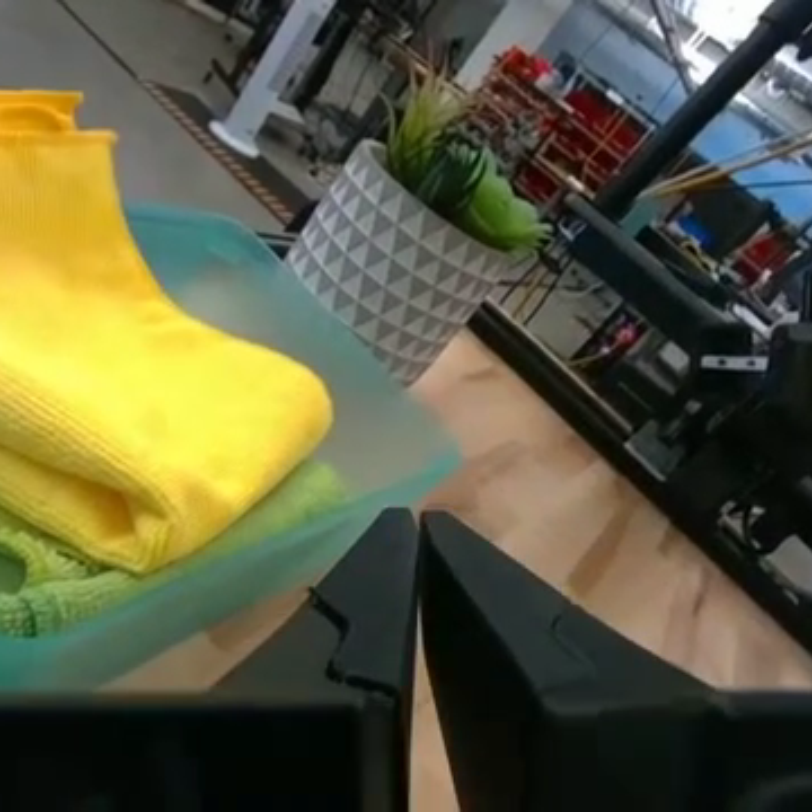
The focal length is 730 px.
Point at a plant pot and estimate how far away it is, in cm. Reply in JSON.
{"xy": [386, 262], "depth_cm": 45.6}
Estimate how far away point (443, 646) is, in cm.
8.7
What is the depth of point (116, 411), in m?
0.206
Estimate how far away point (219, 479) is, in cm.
21.5
